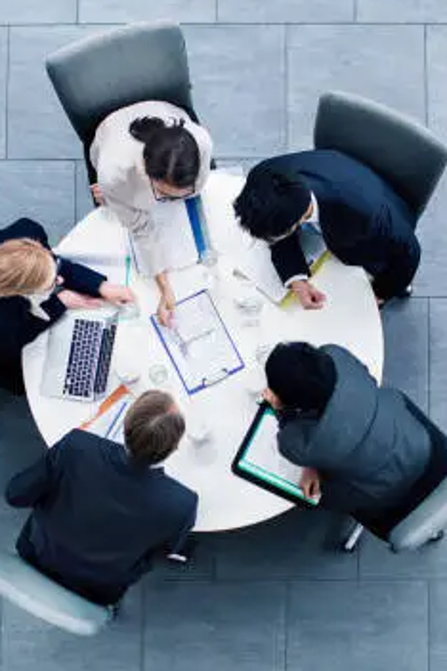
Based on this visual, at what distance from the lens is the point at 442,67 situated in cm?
389

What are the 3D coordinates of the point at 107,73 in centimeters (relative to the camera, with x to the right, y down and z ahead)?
(-33, -74, 324)

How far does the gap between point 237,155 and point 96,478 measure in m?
1.43

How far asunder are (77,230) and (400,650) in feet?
5.67

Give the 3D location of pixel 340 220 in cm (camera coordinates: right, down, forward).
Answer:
(31, -30, 299)

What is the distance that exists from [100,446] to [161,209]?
2.22 ft

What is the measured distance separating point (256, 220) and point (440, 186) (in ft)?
3.91

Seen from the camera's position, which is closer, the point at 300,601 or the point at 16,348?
the point at 16,348

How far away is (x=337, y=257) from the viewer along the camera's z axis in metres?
3.07

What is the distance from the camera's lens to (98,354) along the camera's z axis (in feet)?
9.94

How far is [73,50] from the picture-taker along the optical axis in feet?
10.4

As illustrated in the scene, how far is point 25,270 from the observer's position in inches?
114

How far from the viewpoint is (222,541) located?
369 cm

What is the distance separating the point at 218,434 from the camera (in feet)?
9.84

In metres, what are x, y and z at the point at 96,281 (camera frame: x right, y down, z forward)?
(-0.35, -0.14, 3.08)

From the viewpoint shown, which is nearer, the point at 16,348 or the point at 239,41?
the point at 16,348

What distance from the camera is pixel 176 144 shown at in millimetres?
2892

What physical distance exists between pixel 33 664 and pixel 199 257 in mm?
1523

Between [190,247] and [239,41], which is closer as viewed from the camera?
[190,247]

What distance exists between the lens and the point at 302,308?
3.05 m

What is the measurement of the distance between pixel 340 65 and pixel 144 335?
4.55 ft
